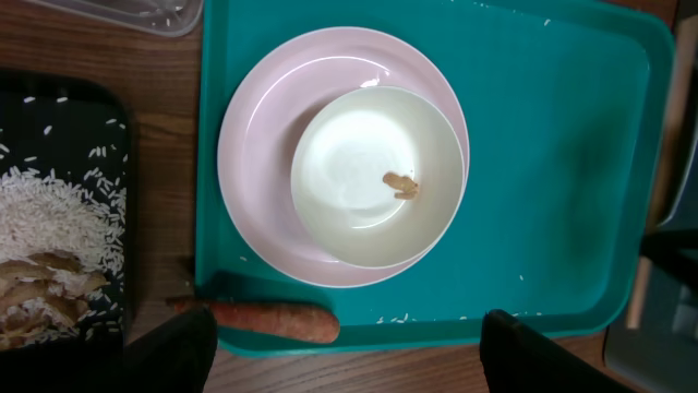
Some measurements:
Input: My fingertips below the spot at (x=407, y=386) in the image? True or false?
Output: False.
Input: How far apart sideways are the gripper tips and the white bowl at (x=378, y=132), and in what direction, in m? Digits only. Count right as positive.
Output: +0.022
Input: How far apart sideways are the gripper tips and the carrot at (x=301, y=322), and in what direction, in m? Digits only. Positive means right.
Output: -0.035
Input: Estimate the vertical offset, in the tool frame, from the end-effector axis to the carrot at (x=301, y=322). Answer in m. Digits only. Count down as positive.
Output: +0.123
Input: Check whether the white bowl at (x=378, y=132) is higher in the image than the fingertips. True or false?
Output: True.
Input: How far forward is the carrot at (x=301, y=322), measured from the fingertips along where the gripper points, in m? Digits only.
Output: 0.121
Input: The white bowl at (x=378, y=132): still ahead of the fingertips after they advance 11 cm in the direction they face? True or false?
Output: True.
